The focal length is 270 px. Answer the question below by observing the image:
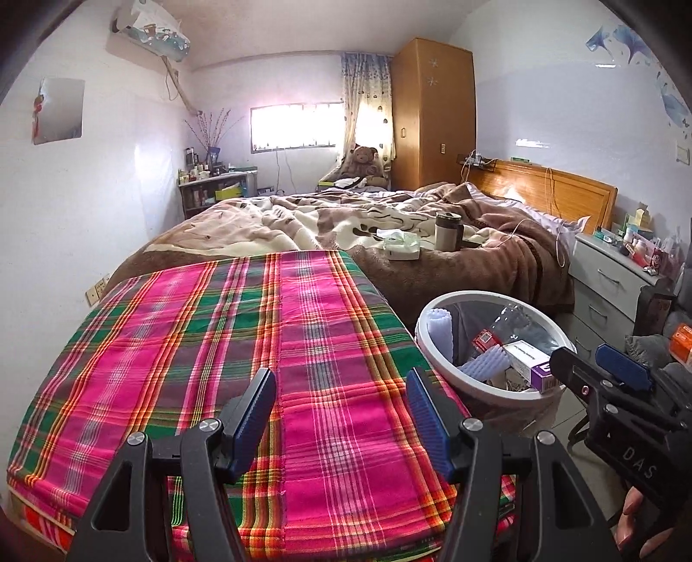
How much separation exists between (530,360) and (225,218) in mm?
1244

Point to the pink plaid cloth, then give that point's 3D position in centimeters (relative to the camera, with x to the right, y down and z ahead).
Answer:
(216, 346), at (-16.0, 5.4, 30.7)

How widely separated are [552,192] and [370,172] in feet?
5.739

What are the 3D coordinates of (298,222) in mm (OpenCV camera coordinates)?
(-161, -293, 925)

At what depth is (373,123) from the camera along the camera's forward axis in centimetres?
226.2

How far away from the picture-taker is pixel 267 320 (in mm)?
357

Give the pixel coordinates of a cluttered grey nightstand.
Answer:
(613,276)

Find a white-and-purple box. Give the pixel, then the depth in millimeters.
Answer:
(532, 363), 250 millimeters

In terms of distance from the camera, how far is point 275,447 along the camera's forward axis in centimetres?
19.2

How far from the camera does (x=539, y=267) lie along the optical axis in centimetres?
75.4

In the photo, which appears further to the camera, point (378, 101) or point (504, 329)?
point (378, 101)

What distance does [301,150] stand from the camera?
7.923 ft

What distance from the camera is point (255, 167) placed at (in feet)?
7.913

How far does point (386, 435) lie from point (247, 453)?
0.522 ft

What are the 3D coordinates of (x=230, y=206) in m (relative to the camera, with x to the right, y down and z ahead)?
(-0.649, -0.556, 1.366)

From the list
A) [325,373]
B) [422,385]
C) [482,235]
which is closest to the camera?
[422,385]

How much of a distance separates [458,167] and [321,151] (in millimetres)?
1387

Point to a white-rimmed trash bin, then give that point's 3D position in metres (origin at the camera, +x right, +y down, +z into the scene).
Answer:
(421, 341), at (0.096, 0.046, 0.315)

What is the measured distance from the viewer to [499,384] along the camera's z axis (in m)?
0.315

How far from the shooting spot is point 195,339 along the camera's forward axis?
1.042 ft

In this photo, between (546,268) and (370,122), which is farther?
(370,122)

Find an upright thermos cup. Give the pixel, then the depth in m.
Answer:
(447, 231), 0.771 m

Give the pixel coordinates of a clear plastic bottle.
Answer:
(506,324)
